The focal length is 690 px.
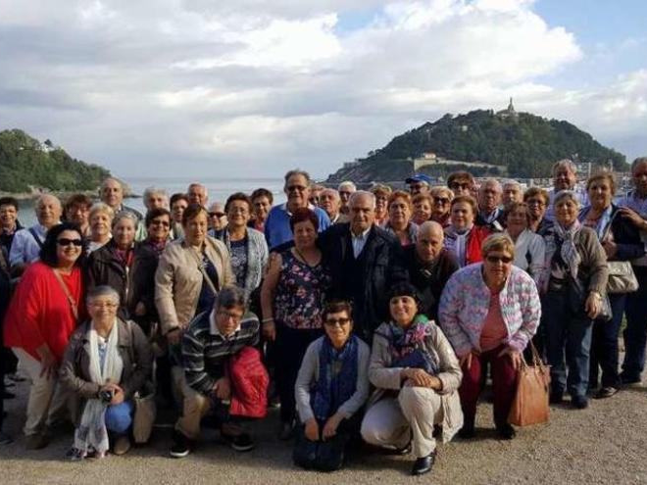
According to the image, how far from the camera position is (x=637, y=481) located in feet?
16.2

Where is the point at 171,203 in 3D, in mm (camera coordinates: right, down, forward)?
(-1704, -438, 7658)

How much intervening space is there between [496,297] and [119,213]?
3.56 metres

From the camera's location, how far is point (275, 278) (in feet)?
18.9

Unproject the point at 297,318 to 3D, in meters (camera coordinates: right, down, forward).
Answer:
(-0.22, 0.64, 5.76)

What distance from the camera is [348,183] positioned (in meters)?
9.88

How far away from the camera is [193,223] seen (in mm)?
5799

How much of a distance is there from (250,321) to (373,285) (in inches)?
41.4

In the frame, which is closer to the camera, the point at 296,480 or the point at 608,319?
the point at 296,480

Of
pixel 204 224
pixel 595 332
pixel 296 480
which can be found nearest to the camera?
pixel 296 480

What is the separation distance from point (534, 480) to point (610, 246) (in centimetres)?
266

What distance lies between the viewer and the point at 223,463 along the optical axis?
17.4 ft

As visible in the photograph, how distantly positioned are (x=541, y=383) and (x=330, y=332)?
6.24ft

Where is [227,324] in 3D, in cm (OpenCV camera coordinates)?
(-76, 66, 547)

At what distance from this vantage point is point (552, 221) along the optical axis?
644 cm

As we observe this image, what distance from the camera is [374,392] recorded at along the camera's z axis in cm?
541

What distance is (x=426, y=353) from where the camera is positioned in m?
5.28

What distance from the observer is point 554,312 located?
21.0 ft

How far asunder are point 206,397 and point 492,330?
242 cm

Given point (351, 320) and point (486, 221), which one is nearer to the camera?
point (351, 320)

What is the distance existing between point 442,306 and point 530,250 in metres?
1.15

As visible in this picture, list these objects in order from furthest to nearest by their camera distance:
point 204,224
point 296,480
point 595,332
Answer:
point 595,332 → point 204,224 → point 296,480

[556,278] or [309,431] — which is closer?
[309,431]
